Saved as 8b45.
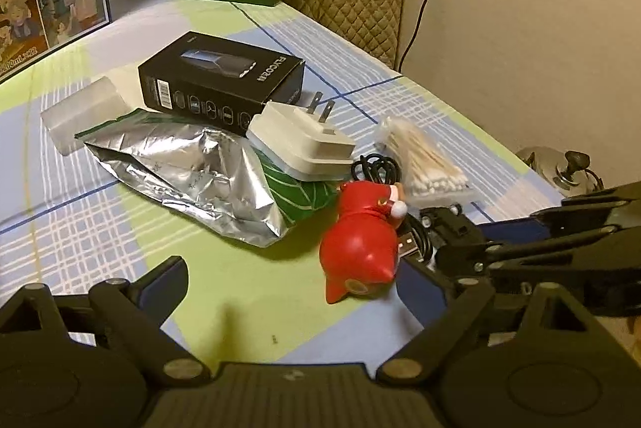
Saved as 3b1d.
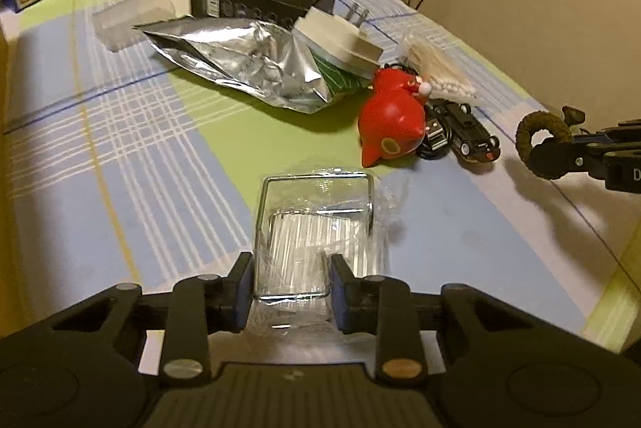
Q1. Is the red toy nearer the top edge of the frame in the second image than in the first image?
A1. Yes

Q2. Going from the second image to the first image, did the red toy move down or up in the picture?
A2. Down

